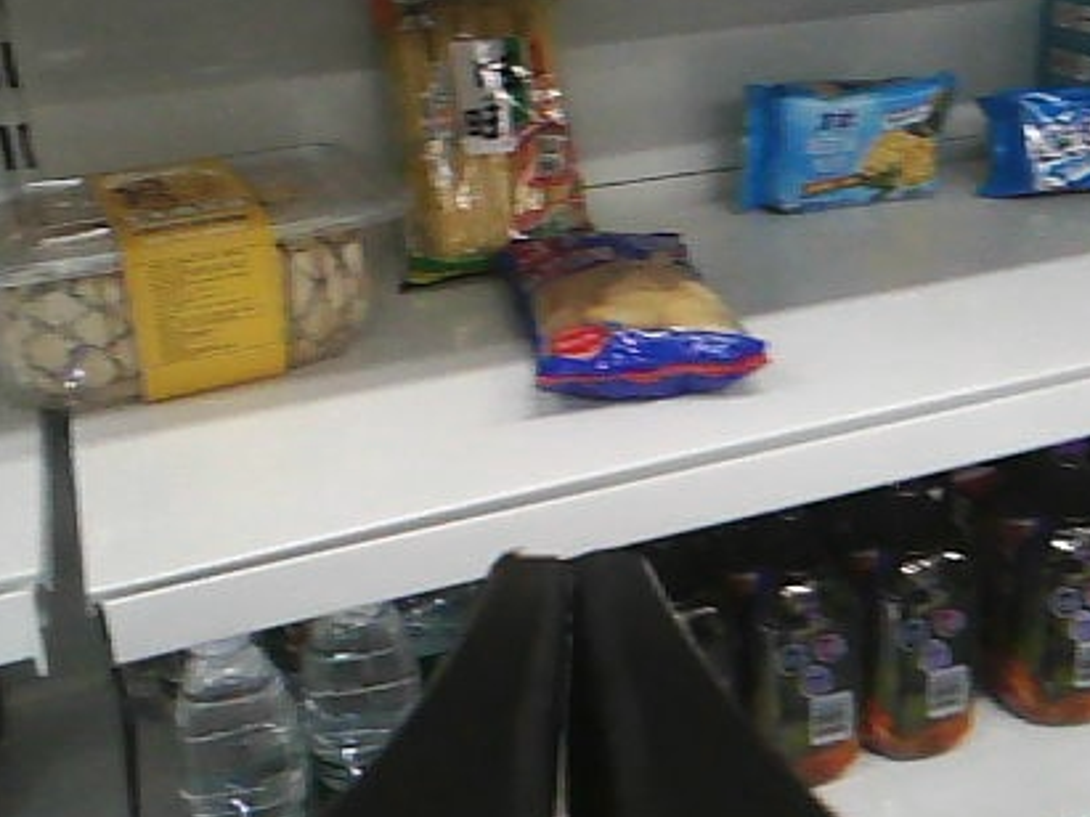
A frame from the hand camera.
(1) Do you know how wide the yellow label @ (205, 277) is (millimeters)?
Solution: About 74 millimeters.
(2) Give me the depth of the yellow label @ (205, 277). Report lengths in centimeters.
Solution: The depth is 65.7 centimeters.
